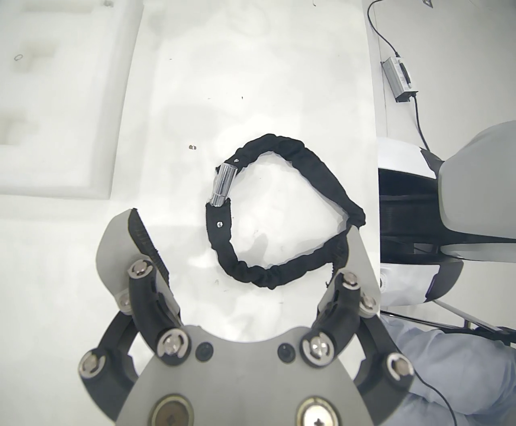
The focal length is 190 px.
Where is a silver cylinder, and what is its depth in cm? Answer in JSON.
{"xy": [226, 172], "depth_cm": 21.1}
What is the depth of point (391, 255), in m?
0.65
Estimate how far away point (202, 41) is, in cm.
27.0
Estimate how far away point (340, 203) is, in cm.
26.7
